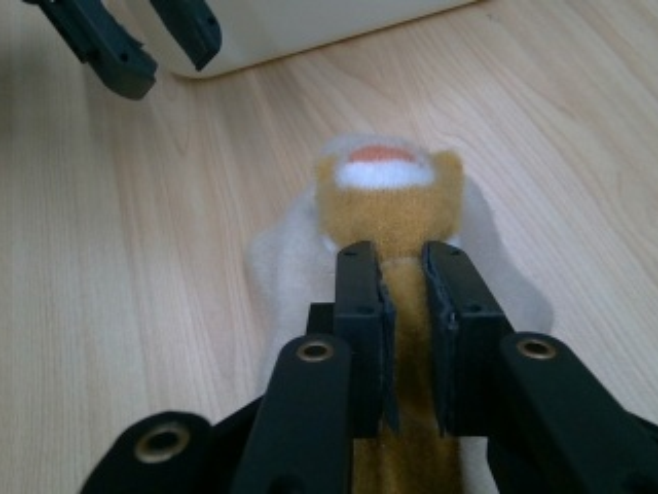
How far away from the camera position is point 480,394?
76 mm

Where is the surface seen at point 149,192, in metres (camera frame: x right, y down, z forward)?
(-0.104, -0.032, 0.267)

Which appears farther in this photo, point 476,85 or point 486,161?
point 476,85

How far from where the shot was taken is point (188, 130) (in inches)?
11.29

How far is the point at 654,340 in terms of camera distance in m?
0.20

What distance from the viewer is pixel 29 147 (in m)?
0.29

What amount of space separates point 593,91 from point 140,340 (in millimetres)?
300

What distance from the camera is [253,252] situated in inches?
9.50

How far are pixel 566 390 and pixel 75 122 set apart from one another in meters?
0.33

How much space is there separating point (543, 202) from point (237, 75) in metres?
0.21

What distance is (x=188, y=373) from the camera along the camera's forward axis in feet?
0.71

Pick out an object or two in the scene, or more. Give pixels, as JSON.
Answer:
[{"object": "sock", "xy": [391, 202]}]

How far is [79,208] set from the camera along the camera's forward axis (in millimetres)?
267

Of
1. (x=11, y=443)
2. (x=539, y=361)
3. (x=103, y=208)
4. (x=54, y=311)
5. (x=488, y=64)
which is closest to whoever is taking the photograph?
(x=539, y=361)

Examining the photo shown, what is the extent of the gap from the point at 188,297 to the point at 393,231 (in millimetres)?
137

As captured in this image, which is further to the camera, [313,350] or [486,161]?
[486,161]

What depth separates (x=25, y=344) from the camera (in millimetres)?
232

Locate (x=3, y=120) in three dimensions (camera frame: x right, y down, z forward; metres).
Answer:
(-0.213, -0.083, 0.307)
